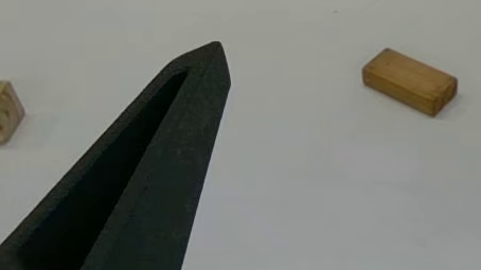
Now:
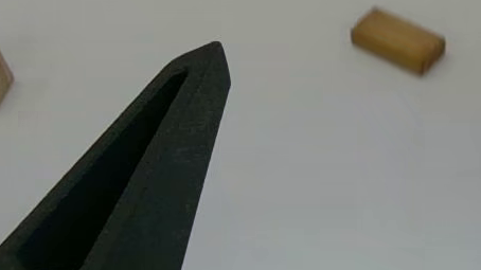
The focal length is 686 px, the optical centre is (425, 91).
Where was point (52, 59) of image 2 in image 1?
[63, 95]
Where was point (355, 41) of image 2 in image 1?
[366, 82]
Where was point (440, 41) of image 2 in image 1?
[452, 82]
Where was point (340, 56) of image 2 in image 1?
[351, 97]
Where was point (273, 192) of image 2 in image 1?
[280, 231]
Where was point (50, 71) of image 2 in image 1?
[60, 107]
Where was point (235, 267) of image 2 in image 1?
out of view
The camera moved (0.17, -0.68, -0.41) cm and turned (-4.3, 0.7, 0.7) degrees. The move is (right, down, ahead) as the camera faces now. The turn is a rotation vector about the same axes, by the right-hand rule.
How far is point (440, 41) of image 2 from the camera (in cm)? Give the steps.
In image 1: (452, 82)
Lens distortion: small
With the camera's turn undone = (452, 82) rotated by (4.3, -0.7, -0.7) degrees = (443, 30)
Parallax in y = 30 - 41 = -11 px
Pixels from centre = 30 - 91 = -61 px
Depth = (focal length * move down - pixels from centre * move ahead) / parallax = (686 * (-0.68) - (-61) * (-0.41)) / (-11) = (-466.48 - 25.01) / (-11) = -491.49 / (-11) = 44.7 cm
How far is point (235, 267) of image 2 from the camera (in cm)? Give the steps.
In image 1: out of view, so can't triangulate
Depth ~ 34.7 cm
